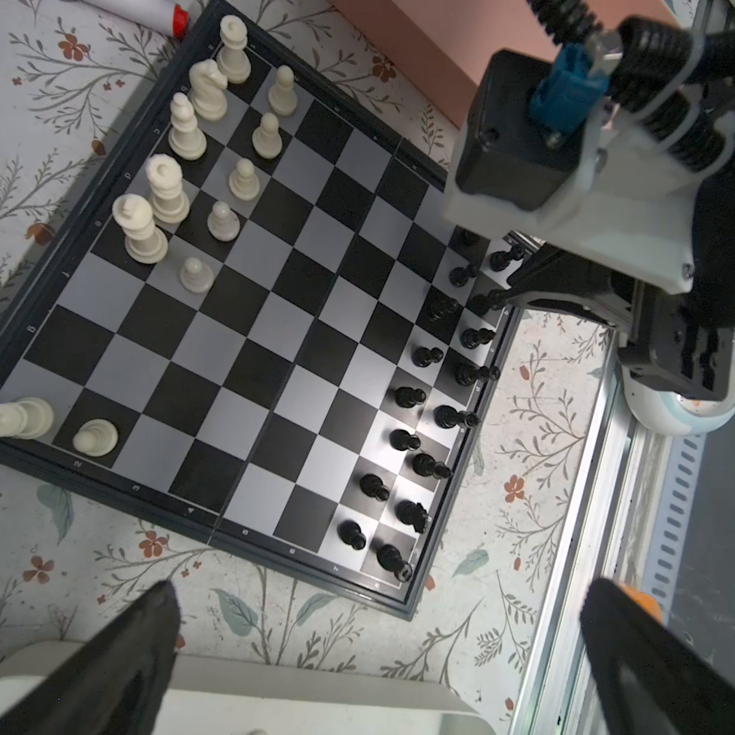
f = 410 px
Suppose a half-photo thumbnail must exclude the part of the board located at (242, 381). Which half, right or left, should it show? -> right
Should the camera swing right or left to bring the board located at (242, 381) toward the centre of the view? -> left
